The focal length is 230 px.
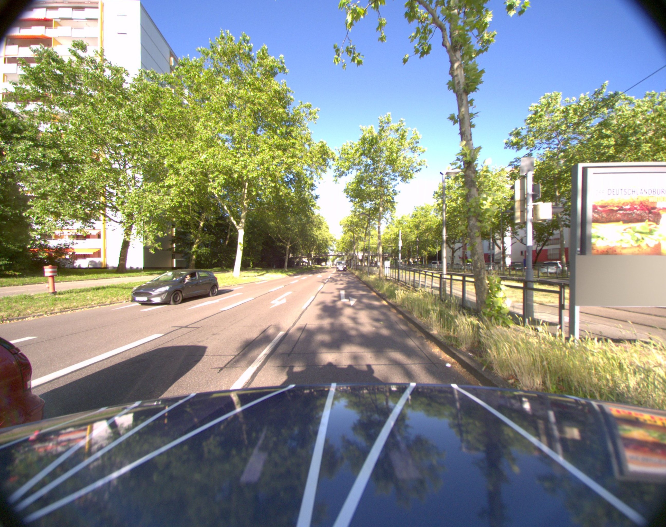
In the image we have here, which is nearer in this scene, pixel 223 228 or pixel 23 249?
pixel 23 249

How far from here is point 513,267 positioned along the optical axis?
1937cm

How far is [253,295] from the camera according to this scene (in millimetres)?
13527

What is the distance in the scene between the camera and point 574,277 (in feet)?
10.7

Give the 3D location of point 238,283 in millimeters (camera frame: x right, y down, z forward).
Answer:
(-7934, 1448, 19307)

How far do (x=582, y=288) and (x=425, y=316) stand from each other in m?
3.28

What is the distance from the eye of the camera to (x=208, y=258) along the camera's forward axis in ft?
116

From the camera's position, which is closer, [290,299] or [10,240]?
[290,299]

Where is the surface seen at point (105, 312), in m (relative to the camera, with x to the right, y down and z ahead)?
(-8.89, 1.80, 9.07)

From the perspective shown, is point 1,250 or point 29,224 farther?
point 29,224

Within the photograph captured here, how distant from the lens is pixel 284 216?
86.8 feet

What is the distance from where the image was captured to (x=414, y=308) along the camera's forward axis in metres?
6.70

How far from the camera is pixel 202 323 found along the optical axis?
720 centimetres

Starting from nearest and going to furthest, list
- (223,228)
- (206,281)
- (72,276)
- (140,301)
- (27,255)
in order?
(140,301) < (206,281) < (27,255) < (72,276) < (223,228)

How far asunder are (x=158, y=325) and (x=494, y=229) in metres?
8.94

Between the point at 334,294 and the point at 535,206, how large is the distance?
9.12m

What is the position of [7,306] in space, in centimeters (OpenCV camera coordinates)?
(-1152, 143, 824)

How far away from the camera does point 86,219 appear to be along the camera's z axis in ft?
49.1

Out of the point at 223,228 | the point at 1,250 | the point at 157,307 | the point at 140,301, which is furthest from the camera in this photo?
the point at 223,228

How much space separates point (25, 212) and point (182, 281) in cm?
1320

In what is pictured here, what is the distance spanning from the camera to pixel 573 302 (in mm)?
3213

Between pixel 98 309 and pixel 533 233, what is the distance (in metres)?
15.0

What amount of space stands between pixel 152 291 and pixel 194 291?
163cm
